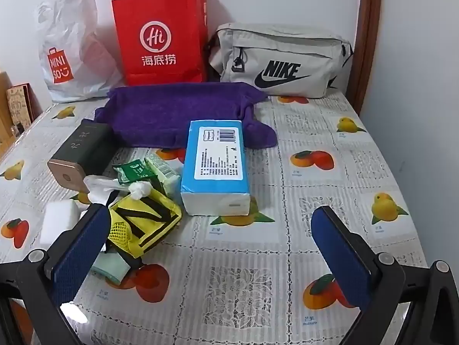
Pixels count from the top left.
Would a computed width ratio of the small carton at pixel (213, 182) over the grey Nike bag at pixel (282, 59) below one be a mistake?
no
Suppose the length of the small carton at pixel (213, 182) minus the length of the grey Nike bag at pixel (282, 59) came out above zero. Must something have gone wrong?
yes
